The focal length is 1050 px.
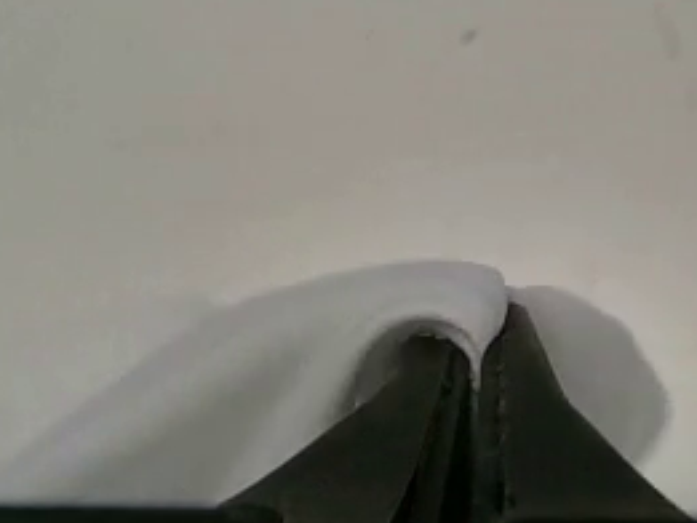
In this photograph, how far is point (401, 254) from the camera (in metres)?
0.54

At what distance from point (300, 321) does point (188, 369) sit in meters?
0.06

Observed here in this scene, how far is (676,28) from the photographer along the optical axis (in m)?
0.55

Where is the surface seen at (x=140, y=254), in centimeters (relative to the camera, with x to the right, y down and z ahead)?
(-10.5, -0.4, 56.6)

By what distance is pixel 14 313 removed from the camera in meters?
0.57

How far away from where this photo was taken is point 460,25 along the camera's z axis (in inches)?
22.63

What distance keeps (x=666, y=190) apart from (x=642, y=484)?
46.0cm

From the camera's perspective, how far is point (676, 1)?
0.55m

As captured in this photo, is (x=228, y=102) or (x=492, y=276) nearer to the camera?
(x=492, y=276)

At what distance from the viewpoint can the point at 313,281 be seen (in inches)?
21.29

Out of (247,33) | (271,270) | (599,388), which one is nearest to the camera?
(599,388)

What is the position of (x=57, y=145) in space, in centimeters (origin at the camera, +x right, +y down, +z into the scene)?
(-15.5, -6.4, 59.7)

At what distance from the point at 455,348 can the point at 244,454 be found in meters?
0.41

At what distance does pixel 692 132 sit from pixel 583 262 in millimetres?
93

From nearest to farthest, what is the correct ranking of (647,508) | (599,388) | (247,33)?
(647,508), (599,388), (247,33)

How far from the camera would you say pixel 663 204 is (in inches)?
20.41

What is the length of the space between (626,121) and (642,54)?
0.137 ft

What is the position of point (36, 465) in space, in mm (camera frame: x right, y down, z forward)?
(-147, 98, 538)

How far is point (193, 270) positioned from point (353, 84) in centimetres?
13.1

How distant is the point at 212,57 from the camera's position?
598 millimetres

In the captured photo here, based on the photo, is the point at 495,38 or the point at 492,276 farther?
the point at 495,38

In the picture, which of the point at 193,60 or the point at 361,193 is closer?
the point at 361,193

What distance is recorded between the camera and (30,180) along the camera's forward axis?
59.3 centimetres
